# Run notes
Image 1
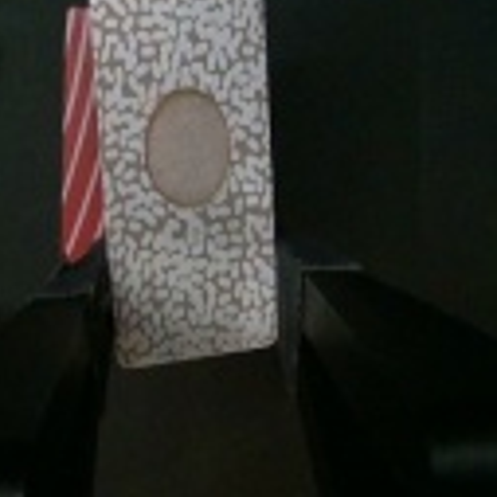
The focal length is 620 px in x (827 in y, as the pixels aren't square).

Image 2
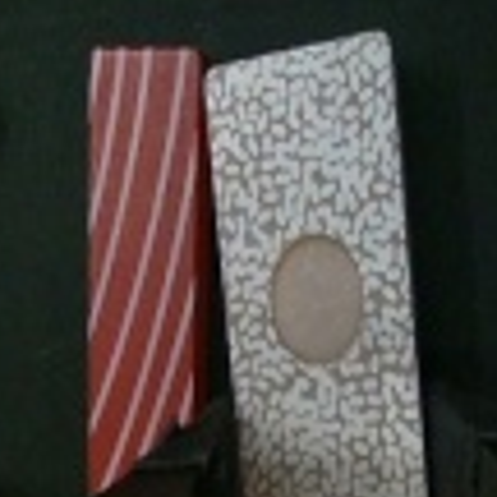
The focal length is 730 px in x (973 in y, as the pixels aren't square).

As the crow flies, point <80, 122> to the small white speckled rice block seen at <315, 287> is 6.9 cm.
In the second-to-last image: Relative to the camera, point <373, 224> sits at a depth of 20.4 cm.
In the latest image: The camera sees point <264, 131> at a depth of 14.1 cm.
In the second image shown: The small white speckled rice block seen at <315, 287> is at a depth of 13.8 cm.
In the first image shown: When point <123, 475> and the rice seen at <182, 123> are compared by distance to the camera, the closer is the rice seen at <182, 123>.
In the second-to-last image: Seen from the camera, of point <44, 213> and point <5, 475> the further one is point <44, 213>.
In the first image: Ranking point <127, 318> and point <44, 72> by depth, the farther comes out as point <44, 72>.
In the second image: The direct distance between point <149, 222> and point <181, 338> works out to 1.9 cm.
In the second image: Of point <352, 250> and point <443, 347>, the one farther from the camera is point <443, 347>.
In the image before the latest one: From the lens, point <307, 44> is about 20.0 cm away.
